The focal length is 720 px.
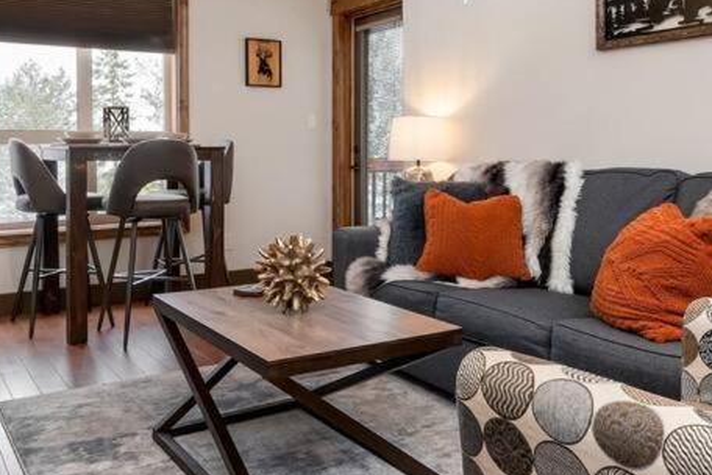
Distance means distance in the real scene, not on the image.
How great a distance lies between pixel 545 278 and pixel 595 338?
868 mm

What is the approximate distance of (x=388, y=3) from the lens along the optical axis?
4.95 meters

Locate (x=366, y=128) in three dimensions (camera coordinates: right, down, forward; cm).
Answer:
(7, -83, 539)

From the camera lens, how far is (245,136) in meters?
5.14

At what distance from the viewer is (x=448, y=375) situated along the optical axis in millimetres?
2783

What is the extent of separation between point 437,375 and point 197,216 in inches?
105

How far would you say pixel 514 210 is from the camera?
3.13 meters

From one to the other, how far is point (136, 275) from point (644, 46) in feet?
9.41

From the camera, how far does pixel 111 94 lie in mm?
4734

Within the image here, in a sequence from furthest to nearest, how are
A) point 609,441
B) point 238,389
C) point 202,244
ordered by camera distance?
point 202,244 → point 238,389 → point 609,441

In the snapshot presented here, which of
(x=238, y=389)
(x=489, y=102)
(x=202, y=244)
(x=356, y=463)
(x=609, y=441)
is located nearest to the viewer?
(x=609, y=441)

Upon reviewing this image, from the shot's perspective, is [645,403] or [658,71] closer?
[645,403]

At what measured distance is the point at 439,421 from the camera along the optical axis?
2.62 meters

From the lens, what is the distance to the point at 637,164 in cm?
326

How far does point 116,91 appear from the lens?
15.6 feet

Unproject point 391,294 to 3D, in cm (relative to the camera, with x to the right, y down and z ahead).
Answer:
(14, 23, 304)

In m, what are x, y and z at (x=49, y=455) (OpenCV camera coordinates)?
(-0.99, 0.69, 2.35)

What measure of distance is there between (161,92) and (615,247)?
3.49 m

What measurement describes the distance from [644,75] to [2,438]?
9.68 feet

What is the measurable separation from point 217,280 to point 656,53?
2.75m

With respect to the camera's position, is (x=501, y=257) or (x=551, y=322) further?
(x=501, y=257)

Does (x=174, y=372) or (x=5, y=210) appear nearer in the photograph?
(x=174, y=372)

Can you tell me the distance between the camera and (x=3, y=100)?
438 cm
